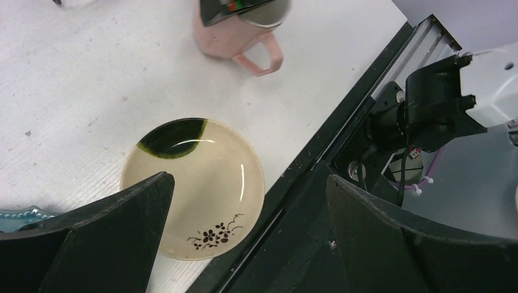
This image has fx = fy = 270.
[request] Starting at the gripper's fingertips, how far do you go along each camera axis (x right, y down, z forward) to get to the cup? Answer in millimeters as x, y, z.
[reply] (-30, -138, 140)
